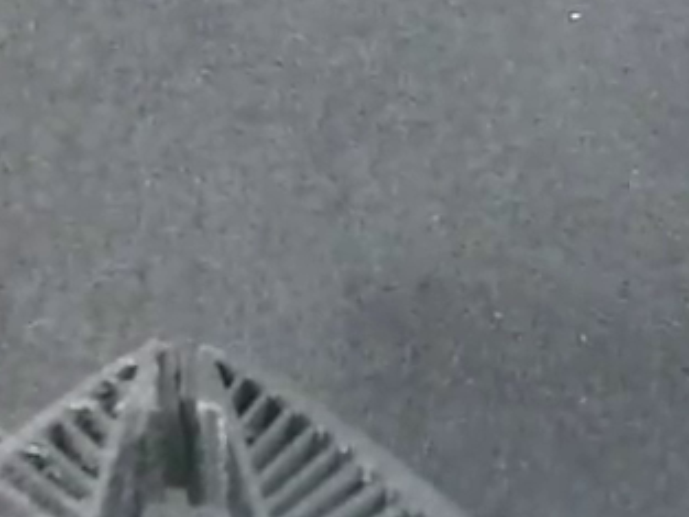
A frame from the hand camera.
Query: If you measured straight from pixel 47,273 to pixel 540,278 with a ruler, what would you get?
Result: 8.6 centimeters
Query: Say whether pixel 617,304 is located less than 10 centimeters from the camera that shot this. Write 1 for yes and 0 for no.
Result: 0
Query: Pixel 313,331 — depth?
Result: 17.2 centimeters
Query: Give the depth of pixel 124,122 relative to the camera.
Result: 17.9 centimeters
